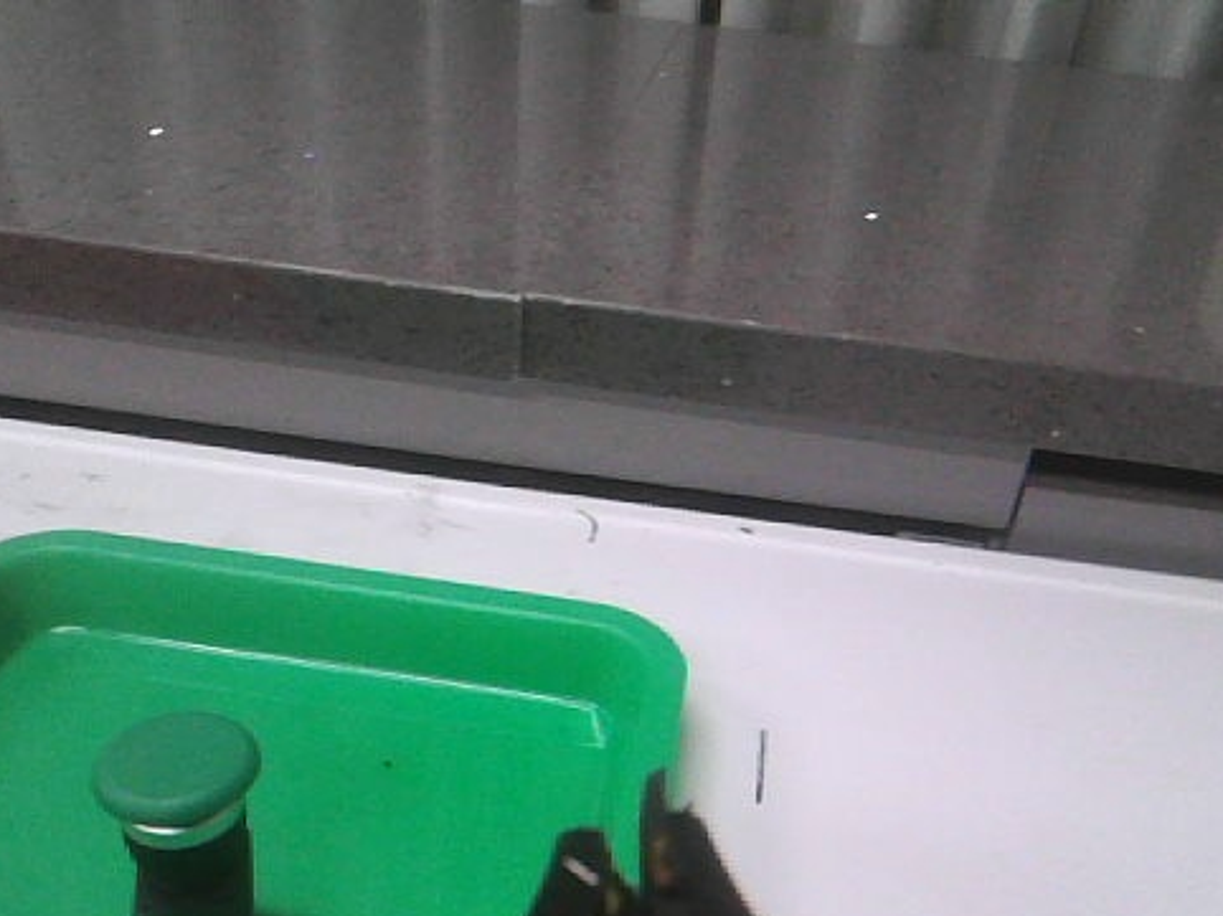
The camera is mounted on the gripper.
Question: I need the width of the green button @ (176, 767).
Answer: 37 millimeters

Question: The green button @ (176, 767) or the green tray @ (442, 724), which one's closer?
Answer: the green button

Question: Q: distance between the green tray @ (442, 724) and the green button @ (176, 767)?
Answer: 139 millimeters

